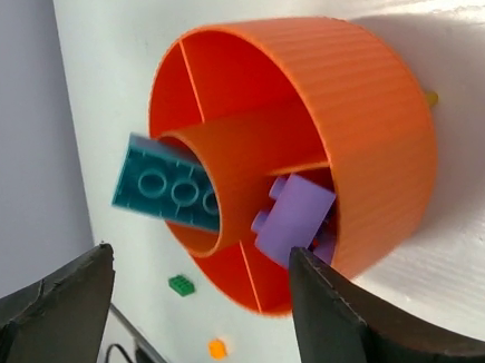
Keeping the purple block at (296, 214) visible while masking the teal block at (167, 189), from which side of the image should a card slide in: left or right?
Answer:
left
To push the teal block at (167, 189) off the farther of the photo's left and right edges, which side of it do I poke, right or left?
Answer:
left
